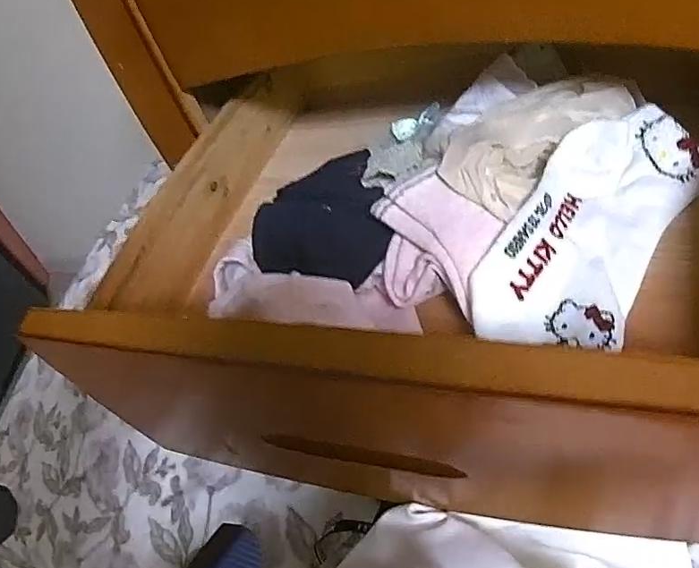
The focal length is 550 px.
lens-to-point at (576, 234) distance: 274 millimeters.
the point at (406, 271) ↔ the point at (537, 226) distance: 70 millimeters.
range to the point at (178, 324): 208 millimeters.
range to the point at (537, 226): 267 millimeters.
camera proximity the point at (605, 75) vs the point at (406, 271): The point at (406, 271).
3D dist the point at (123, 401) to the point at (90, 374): 31 millimeters.
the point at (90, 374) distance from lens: 268 millimeters.
